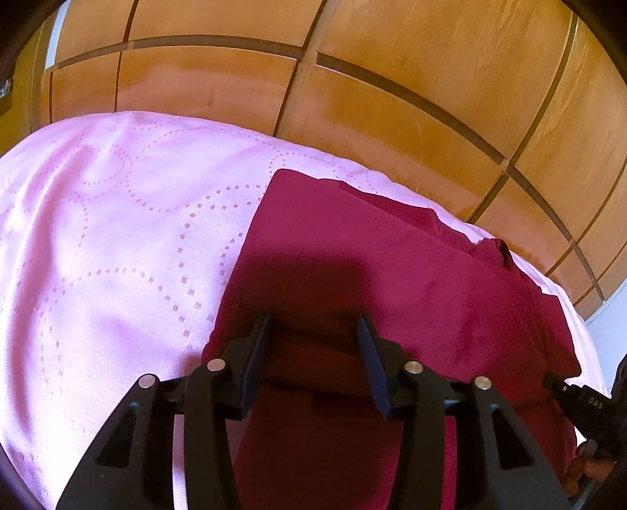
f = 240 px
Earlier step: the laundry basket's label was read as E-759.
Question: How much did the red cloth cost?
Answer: Can't tell from the photo.

Question: I want to know how far the dark red garment at 372,255 is from the camera. Use inches. No need to be exact.
Answer: 6

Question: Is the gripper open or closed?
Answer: The gripper is open.

Question: hey which is further back, the surface at 457,131 or the pink bedspread at 117,216
Answer: surface at 457,131

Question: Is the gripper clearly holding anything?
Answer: Not clearly; it's over the dark red cloth.

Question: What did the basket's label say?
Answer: E-759

